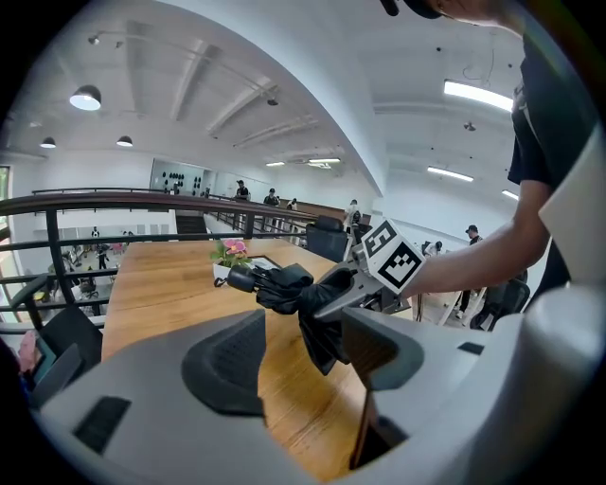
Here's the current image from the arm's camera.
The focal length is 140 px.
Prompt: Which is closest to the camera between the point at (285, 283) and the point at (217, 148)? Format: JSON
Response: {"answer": "point at (285, 283)"}

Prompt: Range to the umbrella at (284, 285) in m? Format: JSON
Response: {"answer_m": 0.21}

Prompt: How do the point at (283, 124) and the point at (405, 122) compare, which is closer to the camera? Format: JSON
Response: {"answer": "point at (405, 122)"}

